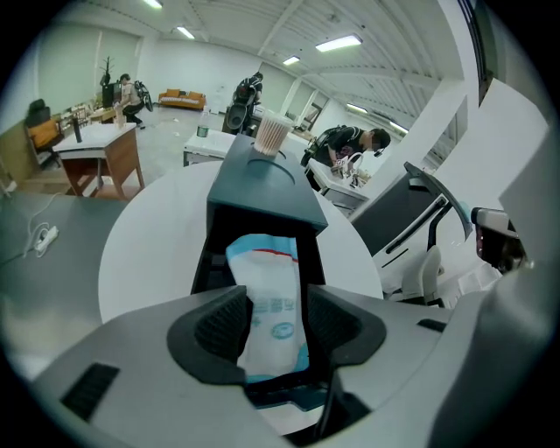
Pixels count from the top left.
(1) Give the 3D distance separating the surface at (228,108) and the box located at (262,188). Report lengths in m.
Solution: 3.20 m.
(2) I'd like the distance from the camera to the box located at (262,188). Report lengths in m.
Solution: 0.19 m.
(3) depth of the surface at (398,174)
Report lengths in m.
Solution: 1.15 m.
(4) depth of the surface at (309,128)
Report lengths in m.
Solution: 5.79 m.
